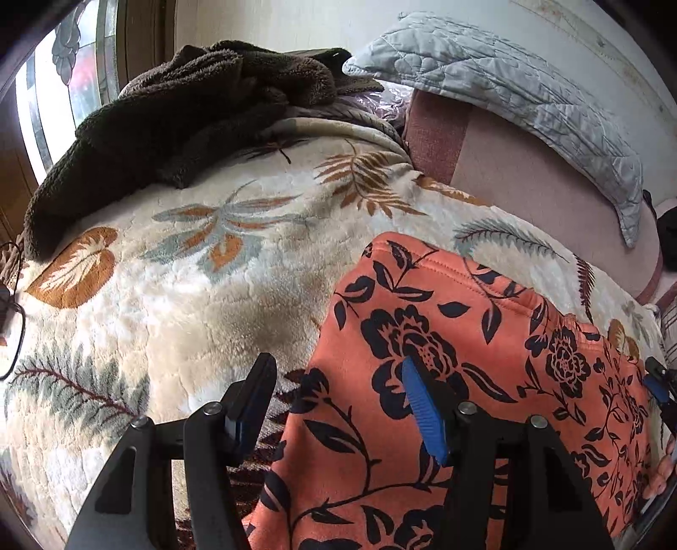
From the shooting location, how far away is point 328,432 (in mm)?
113

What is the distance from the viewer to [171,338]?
0.447 ft

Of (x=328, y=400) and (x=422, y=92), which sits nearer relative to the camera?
(x=328, y=400)

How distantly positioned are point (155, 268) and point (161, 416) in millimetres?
124

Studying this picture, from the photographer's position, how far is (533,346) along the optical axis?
17.0cm

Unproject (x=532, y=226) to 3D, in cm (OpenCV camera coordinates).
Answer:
(33.6, -11.0, 34.3)

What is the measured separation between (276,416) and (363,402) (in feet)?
0.166

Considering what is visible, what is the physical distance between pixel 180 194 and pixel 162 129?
0.324 ft

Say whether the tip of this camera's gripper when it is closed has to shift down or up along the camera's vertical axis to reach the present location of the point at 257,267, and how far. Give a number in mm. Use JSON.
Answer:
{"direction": "up", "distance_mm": 51}

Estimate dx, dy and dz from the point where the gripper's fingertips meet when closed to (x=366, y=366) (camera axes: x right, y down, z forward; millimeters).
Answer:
(16, 6, 5)

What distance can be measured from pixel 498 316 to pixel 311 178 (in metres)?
0.238

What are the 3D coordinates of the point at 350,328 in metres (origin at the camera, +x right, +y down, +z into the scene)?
(0.007, 0.021, 0.145)

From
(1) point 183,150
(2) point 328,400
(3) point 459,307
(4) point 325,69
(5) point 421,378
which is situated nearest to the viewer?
(5) point 421,378

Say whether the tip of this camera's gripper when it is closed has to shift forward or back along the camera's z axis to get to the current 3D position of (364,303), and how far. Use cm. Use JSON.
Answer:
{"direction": "forward", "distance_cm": 2.6}

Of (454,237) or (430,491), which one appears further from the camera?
(454,237)

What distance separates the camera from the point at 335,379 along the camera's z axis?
128 mm

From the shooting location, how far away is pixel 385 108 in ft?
1.286

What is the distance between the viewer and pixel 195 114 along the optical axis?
0.239m

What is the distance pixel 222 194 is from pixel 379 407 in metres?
0.251

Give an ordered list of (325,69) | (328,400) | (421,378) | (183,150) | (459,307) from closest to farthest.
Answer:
(421,378), (328,400), (459,307), (183,150), (325,69)

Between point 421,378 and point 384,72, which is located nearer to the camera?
point 421,378

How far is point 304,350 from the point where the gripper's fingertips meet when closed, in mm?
39

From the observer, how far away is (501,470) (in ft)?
0.349

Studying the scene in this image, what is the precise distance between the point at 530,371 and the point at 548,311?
0.188 ft

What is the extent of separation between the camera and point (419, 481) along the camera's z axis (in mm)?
106

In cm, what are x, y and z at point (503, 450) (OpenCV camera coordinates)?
(5.5, 5.3, 6.0)

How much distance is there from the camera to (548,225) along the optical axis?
1.153ft
